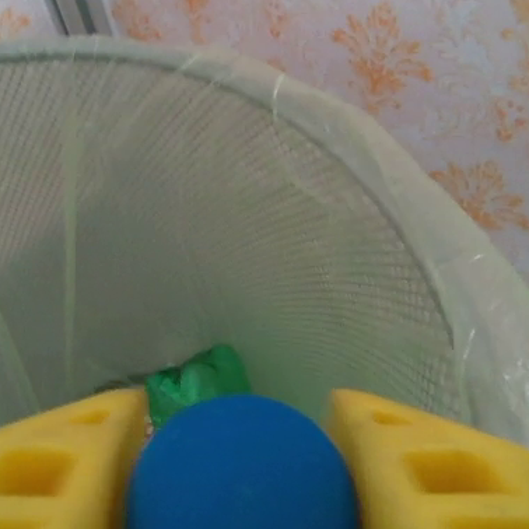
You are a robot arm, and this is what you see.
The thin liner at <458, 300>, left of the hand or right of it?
right
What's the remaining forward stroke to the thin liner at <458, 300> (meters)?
around 0.020 meters
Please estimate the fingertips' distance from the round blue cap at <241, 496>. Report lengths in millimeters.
around 28 millimeters
